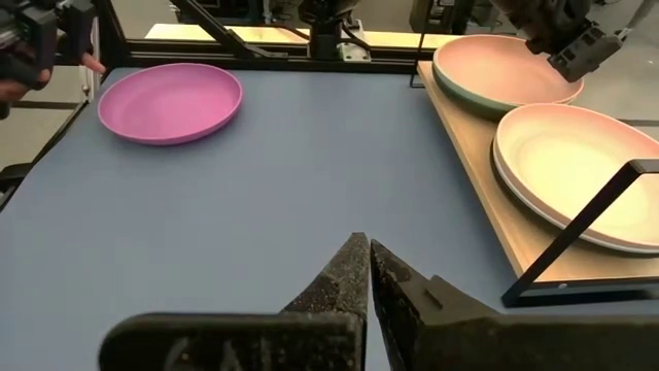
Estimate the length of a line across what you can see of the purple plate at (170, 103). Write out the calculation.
Actual span ≈ 19.0 cm
Edges: (98, 111), (241, 97)
Apparent span = √((241 - 98)² + (111 - 97)²) = 144 px
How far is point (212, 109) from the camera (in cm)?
48.9
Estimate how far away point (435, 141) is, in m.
0.476
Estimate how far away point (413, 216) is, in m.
0.383
